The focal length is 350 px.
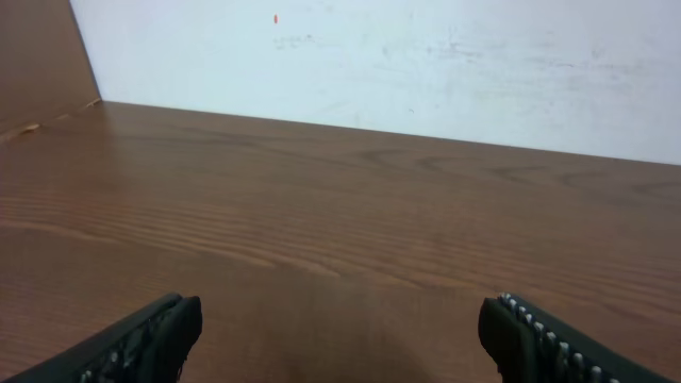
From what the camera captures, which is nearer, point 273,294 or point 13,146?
point 273,294

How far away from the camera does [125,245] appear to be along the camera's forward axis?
1.110ft

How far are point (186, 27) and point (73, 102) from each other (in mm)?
254

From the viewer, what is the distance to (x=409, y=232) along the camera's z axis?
1.249ft

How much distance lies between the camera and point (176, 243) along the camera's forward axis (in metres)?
0.34

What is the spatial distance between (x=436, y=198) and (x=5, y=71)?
64.8 cm

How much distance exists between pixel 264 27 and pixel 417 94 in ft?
0.89

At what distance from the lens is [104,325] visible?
26.5 centimetres

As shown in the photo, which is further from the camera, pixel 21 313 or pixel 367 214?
pixel 367 214

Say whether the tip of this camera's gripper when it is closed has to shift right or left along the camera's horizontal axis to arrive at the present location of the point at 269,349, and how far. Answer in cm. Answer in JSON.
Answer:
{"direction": "left", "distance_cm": 5.4}

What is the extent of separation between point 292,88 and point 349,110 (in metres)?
0.11

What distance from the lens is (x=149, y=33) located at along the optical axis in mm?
584

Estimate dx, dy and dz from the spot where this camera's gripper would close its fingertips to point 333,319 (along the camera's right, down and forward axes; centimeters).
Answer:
(-0.7, 7.0, 18.6)

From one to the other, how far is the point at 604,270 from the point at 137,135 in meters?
0.65

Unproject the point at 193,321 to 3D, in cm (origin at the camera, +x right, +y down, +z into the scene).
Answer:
(-4.4, 3.8, 10.0)

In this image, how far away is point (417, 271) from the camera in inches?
13.05

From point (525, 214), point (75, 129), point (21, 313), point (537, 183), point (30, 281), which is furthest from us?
point (75, 129)

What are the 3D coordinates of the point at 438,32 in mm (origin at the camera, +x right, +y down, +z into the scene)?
(144, -242, 519)

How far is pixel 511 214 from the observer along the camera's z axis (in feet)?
1.39

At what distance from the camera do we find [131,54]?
60.8 centimetres

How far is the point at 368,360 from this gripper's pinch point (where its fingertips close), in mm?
183

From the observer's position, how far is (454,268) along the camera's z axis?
1.110ft

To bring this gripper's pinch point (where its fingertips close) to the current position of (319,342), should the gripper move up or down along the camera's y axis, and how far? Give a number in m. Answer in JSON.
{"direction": "down", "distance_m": 0.081}

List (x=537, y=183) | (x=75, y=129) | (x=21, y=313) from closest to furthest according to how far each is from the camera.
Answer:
(x=21, y=313) < (x=537, y=183) < (x=75, y=129)

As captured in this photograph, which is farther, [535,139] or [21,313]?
[535,139]

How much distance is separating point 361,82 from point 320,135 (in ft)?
0.36

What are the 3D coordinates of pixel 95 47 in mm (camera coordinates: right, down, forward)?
(-443, -259, 610)
